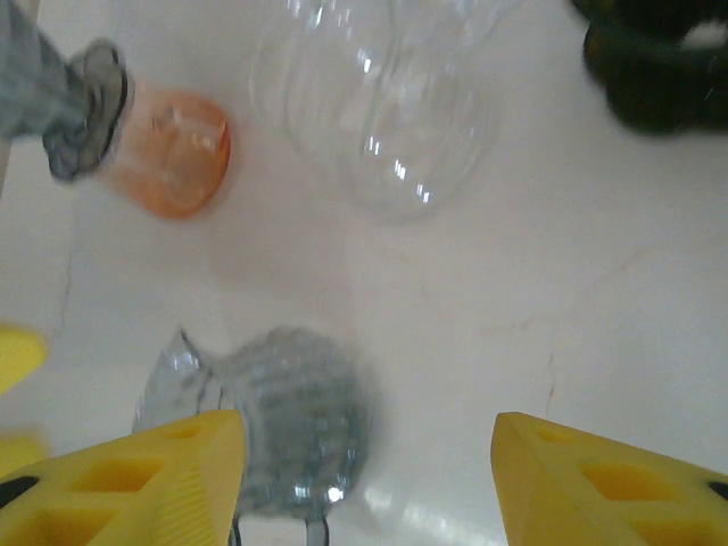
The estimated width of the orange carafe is 7.8 centimeters.
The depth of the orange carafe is 31.2 centimeters.
